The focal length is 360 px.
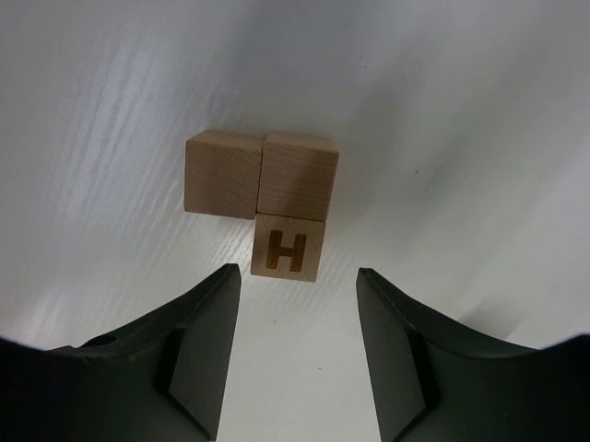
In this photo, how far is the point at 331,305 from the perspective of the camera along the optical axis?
20.0 centimetres

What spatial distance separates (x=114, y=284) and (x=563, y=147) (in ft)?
0.768

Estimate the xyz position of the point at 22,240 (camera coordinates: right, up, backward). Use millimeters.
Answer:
(-142, -8, -182)

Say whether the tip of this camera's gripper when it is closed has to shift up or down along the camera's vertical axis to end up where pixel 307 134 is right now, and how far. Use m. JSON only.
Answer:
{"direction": "up", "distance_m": 0.063}

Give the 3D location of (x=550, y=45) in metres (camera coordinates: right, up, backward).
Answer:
(0.105, 0.076, -0.152)

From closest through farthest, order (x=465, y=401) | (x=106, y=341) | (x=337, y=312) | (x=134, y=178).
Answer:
1. (x=465, y=401)
2. (x=106, y=341)
3. (x=134, y=178)
4. (x=337, y=312)

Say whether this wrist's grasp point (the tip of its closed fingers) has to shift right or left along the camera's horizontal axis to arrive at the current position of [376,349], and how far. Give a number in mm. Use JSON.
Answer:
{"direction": "right", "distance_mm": 26}

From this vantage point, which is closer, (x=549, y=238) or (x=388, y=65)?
(x=388, y=65)

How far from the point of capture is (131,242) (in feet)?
0.601

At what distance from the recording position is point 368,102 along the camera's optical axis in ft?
0.523

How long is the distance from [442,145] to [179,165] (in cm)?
12.2

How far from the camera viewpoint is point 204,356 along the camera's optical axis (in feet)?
0.333

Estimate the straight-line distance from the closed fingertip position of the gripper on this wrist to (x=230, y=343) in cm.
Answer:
3.6

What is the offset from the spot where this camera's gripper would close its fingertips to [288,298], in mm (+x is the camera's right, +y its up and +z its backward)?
(-5, -18, -49)

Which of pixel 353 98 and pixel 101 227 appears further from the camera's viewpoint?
pixel 101 227

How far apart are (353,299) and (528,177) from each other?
106 mm

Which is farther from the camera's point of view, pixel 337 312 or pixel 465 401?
pixel 337 312

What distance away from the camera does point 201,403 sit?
9.9 cm

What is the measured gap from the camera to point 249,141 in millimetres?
152

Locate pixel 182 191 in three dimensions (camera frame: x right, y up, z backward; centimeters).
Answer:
(-5.7, 1.7, -17.4)

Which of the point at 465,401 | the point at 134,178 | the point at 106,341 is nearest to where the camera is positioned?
the point at 465,401

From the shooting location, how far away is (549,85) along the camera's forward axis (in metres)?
0.158

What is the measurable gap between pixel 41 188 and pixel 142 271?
0.061 m

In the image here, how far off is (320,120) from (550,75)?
0.335 ft

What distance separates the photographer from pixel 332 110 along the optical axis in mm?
160

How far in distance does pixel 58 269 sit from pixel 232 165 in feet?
0.396

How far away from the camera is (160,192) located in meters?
0.174
